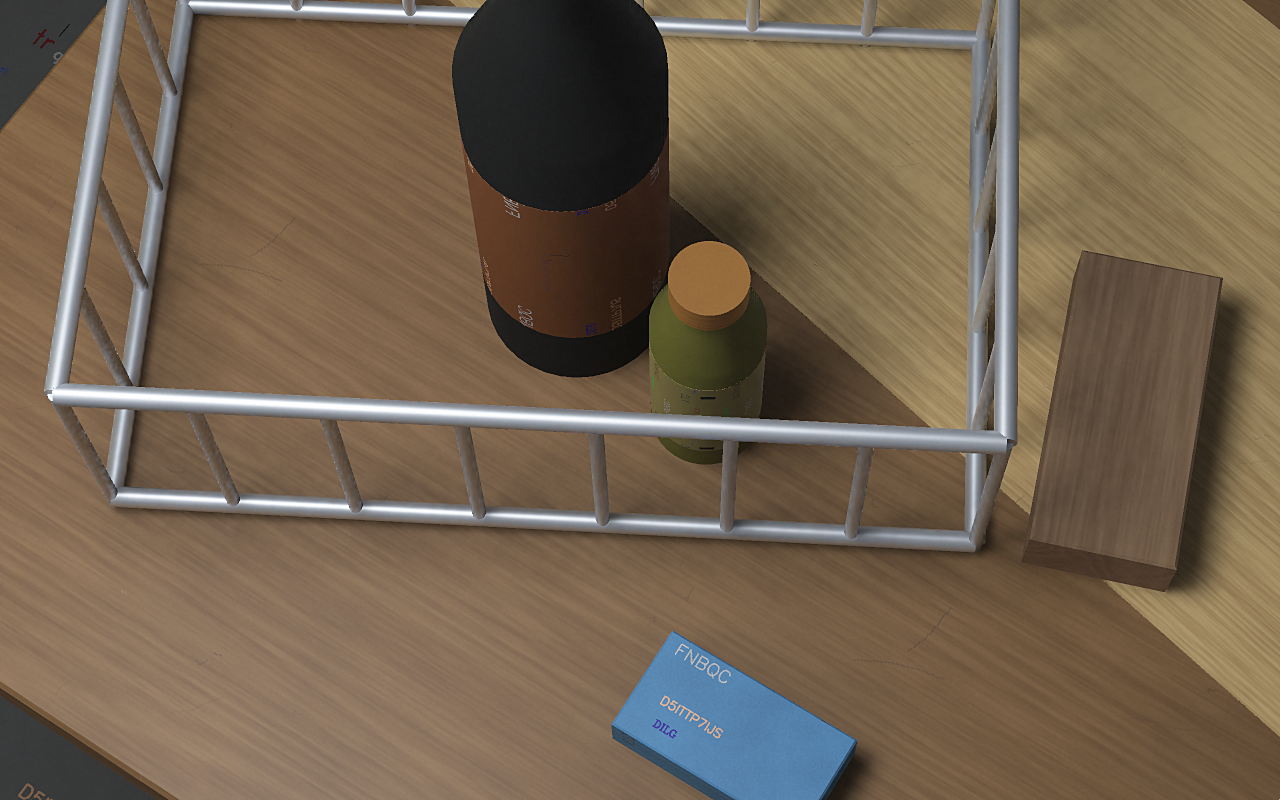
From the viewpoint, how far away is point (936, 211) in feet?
3.617

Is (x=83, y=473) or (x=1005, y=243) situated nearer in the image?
(x=1005, y=243)

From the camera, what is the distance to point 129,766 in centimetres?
101.5

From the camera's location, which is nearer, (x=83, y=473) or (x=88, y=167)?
(x=88, y=167)

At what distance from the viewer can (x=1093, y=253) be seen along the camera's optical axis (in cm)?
106.2

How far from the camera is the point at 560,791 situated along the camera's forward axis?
1.009 meters

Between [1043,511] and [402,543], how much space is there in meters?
0.254

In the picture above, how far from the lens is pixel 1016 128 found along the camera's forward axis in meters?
0.988

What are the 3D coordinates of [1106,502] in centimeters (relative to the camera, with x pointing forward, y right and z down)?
(102.0, 18.2, 4.0)

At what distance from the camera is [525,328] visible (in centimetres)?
104.3

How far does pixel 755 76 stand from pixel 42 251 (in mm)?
312

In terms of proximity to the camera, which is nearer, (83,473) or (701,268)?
(701,268)

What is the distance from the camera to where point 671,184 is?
1.109 meters

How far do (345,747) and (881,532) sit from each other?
0.743 ft

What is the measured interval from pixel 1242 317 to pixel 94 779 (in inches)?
44.12

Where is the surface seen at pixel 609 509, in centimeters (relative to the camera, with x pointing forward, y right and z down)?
(105.3, -1.2, 4.4)

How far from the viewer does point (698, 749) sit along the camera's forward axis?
3.256ft

